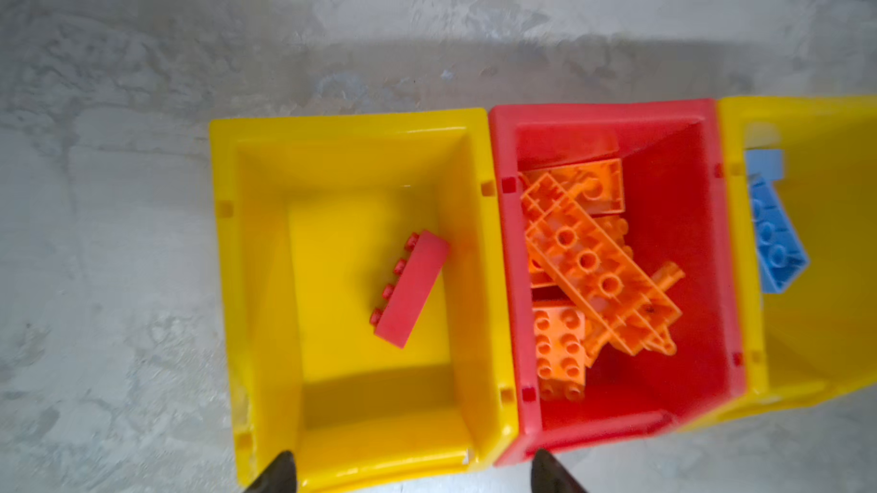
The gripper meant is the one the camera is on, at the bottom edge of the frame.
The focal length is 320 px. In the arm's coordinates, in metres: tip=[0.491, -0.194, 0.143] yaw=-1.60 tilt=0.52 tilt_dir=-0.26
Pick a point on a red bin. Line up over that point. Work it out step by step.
Red bin: pixel (604, 112)
Going straight down, the gripper lands at: (385, 369)
Error right in the image ≈ 0.098 m
Error up in the image ≈ 0.127 m
Image right, in the arm's axes = (cos(yaw), sin(yaw)) = (cos(-1.60), sin(-1.60)) = (-0.029, -1.000)
Image up, in the arm's axes = (-sin(yaw), cos(yaw)) = (1.000, -0.029)
Move = error right × image right + error up × image up = 0.098 × (-0.029, -1.000) + 0.127 × (1.000, -0.029) = (0.124, -0.102) m
New position = tip + move = (0.491, -0.194) + (0.124, -0.102) = (0.615, -0.296) m
Distance to move = √(0.124² + (-0.102)²) = 0.161 m
Lined up to begin with (within 0.02 m)? 0.161 ≥ 0.02, so no
